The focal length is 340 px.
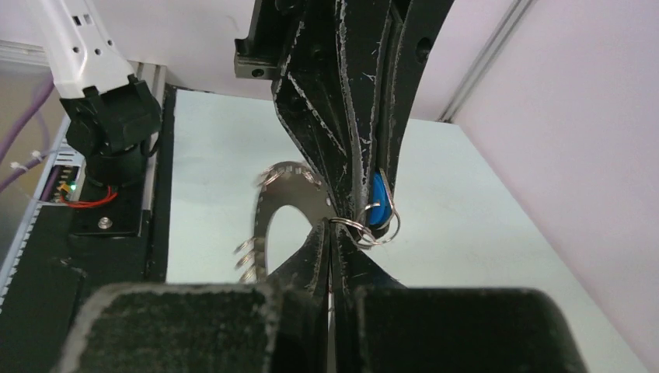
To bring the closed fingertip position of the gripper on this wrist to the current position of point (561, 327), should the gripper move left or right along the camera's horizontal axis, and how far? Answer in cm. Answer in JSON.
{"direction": "right", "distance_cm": 2.3}

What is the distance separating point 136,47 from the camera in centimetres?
63.3

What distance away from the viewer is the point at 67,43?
1.043 feet

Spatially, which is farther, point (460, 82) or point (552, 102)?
point (460, 82)

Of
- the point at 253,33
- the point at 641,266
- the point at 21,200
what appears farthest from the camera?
the point at 641,266

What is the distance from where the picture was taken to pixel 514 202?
29.11 inches

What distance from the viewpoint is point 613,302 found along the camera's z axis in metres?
0.581

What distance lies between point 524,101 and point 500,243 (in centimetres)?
34.0

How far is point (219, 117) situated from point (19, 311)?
0.401 meters

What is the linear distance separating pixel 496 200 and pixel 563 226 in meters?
0.130

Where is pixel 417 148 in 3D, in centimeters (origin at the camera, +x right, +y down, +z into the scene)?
(19.7, -9.2, 77.2)

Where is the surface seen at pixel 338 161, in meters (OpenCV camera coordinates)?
(0.003, -0.012, 0.145)

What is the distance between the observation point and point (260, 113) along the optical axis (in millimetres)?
668

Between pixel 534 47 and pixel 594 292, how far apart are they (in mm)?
514

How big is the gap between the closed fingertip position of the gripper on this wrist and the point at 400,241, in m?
0.423

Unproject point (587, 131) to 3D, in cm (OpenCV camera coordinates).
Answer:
(48.1, -10.6, 62.2)

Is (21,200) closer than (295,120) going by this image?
No

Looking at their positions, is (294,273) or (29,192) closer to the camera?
(294,273)

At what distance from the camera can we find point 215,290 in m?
0.035

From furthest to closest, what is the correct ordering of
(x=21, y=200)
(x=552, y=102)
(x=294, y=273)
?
(x=552, y=102) > (x=21, y=200) > (x=294, y=273)

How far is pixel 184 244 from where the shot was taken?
42.7 centimetres

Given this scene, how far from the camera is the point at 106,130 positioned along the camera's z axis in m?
0.352

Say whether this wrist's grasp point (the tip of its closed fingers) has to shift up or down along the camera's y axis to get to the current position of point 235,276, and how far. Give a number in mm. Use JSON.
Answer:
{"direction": "down", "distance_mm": 94}

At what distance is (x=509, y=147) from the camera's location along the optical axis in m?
0.775

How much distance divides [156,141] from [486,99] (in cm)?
75.1

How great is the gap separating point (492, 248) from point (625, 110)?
325 millimetres

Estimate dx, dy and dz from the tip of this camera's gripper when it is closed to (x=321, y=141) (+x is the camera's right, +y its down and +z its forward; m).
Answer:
(-0.005, -0.039, 0.007)
